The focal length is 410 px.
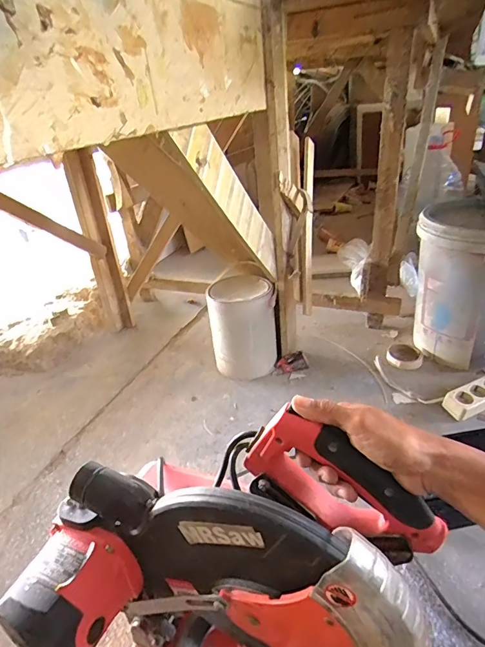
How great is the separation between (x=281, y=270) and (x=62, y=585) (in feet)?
2.520

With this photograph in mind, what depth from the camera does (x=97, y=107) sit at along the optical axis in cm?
42.9

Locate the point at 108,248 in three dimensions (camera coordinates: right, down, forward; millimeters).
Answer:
(-408, -229, 1254)

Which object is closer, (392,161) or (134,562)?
(134,562)

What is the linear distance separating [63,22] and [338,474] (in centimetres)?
49.6

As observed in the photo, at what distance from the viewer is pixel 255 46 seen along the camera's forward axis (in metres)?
0.754

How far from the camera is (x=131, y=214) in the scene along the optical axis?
1.381 meters

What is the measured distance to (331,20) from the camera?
0.902 m

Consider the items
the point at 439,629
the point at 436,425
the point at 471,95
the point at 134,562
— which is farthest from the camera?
the point at 471,95

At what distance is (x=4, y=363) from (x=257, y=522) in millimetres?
1089

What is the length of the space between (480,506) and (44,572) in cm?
41.2

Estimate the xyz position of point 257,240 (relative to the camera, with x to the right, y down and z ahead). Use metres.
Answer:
(0.032, -0.182, 0.904)

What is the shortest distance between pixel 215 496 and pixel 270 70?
0.790 metres

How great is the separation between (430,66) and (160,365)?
1.296m

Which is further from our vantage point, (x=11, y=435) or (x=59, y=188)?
(x=59, y=188)

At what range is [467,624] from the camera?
56.9cm

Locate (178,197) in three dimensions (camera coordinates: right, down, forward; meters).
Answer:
(-0.166, -0.330, 1.077)

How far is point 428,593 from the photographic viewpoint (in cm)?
60.0

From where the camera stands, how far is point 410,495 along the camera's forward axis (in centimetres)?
37.8

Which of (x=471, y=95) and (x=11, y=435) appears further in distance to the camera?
(x=471, y=95)

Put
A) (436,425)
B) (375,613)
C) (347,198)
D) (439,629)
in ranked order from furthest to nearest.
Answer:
(347,198), (436,425), (439,629), (375,613)

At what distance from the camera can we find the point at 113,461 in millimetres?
885

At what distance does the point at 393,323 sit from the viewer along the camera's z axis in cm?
125.5
